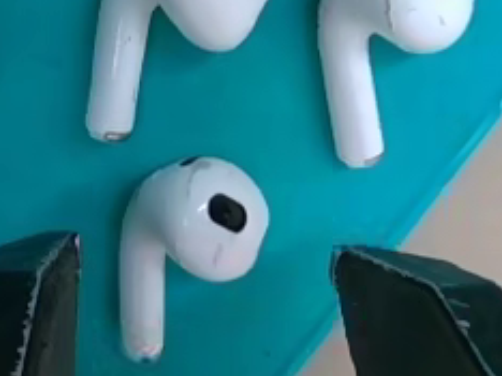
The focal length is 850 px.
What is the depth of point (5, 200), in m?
0.12
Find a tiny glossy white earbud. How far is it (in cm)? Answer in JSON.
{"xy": [200, 215], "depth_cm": 11.1}
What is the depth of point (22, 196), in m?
0.12
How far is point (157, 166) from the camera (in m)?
0.12
